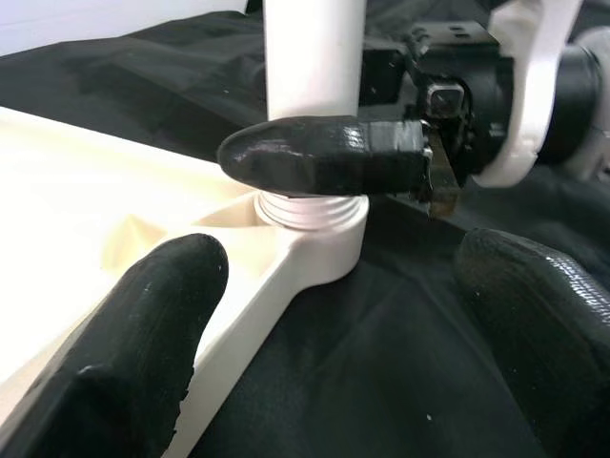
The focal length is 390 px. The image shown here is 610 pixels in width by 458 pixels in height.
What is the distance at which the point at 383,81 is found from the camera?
0.166 meters

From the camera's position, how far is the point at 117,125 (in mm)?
311

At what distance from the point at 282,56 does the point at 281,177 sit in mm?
48

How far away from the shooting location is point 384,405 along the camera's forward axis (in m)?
0.142

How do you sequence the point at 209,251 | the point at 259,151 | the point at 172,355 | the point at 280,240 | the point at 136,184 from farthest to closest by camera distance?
the point at 136,184
the point at 280,240
the point at 259,151
the point at 209,251
the point at 172,355

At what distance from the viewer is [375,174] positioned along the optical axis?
0.119 meters

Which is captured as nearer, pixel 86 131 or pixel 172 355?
pixel 172 355

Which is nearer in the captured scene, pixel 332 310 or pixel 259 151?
pixel 259 151

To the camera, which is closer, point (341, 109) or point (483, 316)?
point (483, 316)

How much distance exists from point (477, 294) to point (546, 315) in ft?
0.070

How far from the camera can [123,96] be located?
0.348m

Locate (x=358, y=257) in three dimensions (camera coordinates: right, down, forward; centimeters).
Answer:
(2.5, 1.5, 20.6)

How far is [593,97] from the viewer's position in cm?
13.7

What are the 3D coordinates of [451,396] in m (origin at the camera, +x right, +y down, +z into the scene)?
(0.052, 0.063, 0.145)

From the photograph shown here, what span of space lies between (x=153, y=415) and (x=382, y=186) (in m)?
0.088

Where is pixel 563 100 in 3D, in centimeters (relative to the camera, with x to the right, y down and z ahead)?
(8.9, -4.4, 13.7)

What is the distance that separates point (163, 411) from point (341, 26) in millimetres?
124

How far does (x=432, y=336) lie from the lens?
0.166m

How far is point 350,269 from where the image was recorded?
0.195m

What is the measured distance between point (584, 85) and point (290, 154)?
0.107 meters

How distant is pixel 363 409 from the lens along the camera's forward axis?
0.463 ft

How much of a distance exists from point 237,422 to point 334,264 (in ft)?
0.257

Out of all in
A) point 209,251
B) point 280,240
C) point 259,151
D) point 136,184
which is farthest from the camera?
point 136,184
